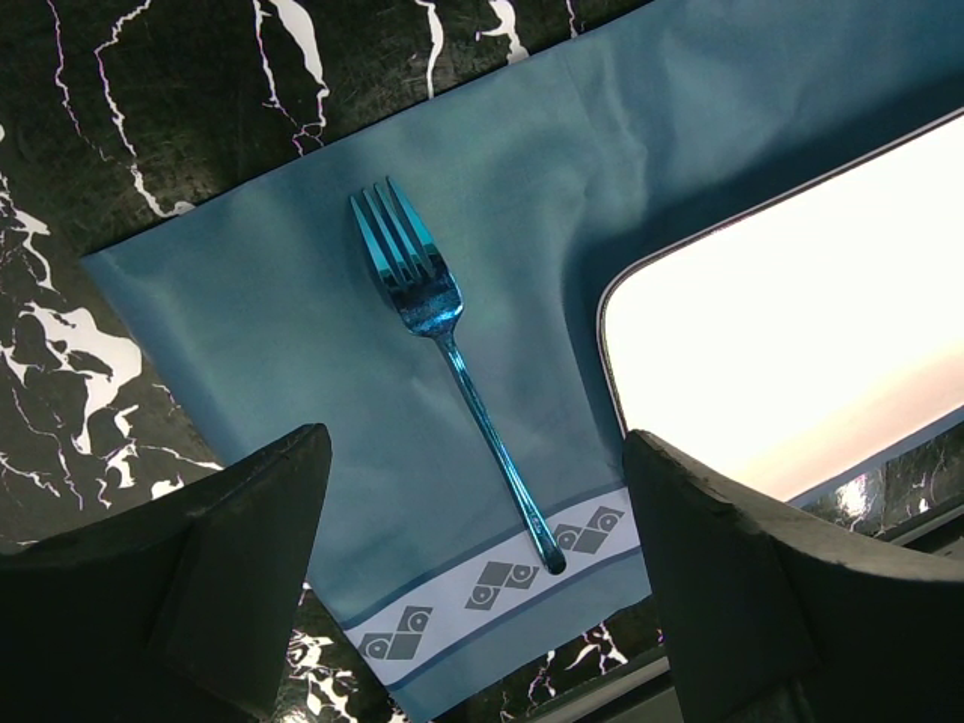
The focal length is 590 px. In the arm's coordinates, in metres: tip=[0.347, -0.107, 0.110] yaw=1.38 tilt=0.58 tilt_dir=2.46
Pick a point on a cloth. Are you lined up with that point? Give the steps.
Cloth: at (591, 154)
Where the gripper would land: (407, 332)
Offset right in the image ≈ 0.074 m
Offset up in the image ≈ 0.068 m
Image right, in the arm's axes = (cos(yaw), sin(yaw)) = (cos(1.38), sin(1.38)) = (0.190, 0.982)
Image up, in the arm's axes = (-sin(yaw), cos(yaw)) = (-0.982, 0.190)
Move = offset right × image right + offset up × image up = 0.074 × (0.190, 0.982) + 0.068 × (-0.982, 0.190) = (-0.053, 0.086) m
Goal = tip + move = (0.347, -0.107) + (-0.053, 0.086) = (0.294, -0.021) m
Length of the move = √((-0.053)² + 0.086²) = 0.101 m
Lined up (within 0.02 m)? 0.101 ≥ 0.02, so no
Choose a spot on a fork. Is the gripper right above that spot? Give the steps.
Fork: at (413, 271)
Where the gripper would land: (407, 332)
Offset right in the image ≈ 0.001 m
Offset up in the image ≈ 0.027 m
Image right, in the arm's axes = (cos(yaw), sin(yaw)) = (cos(1.38), sin(1.38)) = (0.190, 0.982)
Image up, in the arm's axes = (-sin(yaw), cos(yaw)) = (-0.982, 0.190)
Move = offset right × image right + offset up × image up = 0.001 × (0.190, 0.982) + 0.027 × (-0.982, 0.190) = (-0.026, 0.006) m
Goal = tip + move = (0.347, -0.107) + (-0.026, 0.006) = (0.321, -0.101) m
Length of the move = √((-0.026)² + 0.006²) = 0.027 m
Lined up (within 0.02 m)? 0.027 ≥ 0.02, so no
